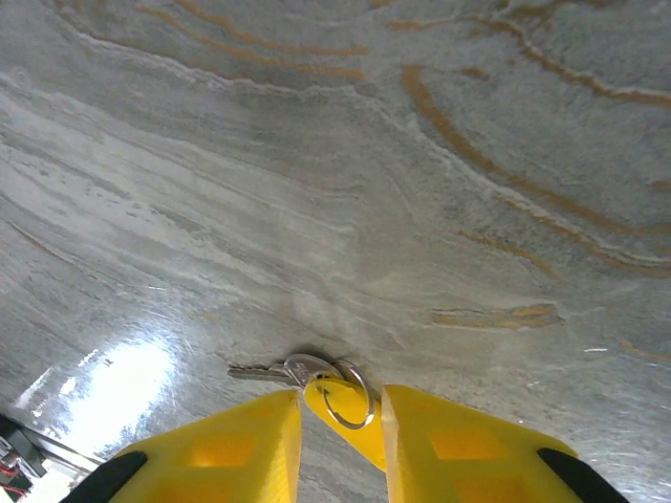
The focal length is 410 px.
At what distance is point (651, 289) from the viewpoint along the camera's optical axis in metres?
0.067

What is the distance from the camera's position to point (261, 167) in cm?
8.1

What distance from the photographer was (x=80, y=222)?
115mm

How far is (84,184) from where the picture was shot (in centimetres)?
10.5

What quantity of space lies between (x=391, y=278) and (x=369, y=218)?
0.047 ft

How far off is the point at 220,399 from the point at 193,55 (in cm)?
11.6

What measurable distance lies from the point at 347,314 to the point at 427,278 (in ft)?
0.077

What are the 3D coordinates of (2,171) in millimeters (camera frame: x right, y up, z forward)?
(-95, 23, 115)

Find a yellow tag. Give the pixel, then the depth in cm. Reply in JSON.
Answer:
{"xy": [346, 415], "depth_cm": 11.8}

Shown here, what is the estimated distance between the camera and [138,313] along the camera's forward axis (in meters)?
0.133

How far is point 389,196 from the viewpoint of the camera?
0.075m

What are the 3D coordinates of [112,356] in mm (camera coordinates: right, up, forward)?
(-88, -41, 160)

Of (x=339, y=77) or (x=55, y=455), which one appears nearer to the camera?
(x=339, y=77)

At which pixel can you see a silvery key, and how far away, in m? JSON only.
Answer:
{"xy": [262, 370], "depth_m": 0.123}

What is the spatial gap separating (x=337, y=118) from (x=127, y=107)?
0.047 m

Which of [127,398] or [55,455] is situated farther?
[55,455]

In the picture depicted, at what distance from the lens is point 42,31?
0.082 metres

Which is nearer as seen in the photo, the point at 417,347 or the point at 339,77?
the point at 339,77

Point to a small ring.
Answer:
(355, 394)

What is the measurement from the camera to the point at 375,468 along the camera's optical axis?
134mm
